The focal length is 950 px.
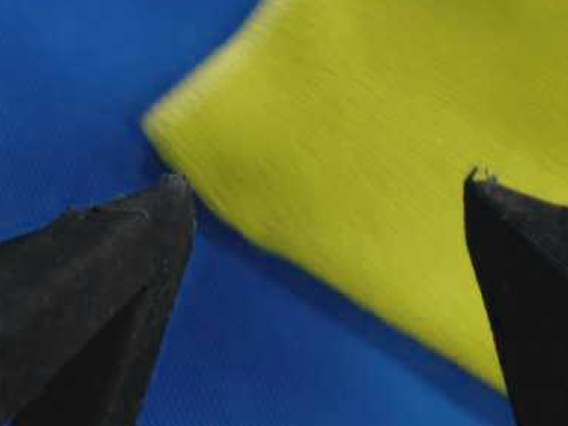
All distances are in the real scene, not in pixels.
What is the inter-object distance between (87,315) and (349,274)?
90 millimetres

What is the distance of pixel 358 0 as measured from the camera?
228 millimetres

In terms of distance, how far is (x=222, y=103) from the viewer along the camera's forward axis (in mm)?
213

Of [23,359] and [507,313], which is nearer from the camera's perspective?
[23,359]

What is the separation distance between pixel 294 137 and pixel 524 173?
2.03 inches

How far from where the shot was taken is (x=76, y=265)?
114 mm

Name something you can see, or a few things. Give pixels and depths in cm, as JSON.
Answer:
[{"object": "towel", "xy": [503, 40], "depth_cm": 22.3}]

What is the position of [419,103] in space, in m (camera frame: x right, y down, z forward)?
(0.031, -0.025, 0.216)

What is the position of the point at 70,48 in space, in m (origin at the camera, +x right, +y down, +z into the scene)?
(-0.049, -0.038, 0.221)

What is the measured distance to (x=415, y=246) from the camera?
199 millimetres

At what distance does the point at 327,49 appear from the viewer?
22.2 cm

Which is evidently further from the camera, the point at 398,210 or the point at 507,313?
the point at 398,210

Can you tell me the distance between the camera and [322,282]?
0.201 meters

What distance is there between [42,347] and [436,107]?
0.440 feet

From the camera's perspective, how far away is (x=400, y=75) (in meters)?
0.219

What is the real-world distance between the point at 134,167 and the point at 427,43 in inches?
2.94

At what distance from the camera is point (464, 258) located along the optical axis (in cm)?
19.8

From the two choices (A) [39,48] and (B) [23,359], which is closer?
(B) [23,359]
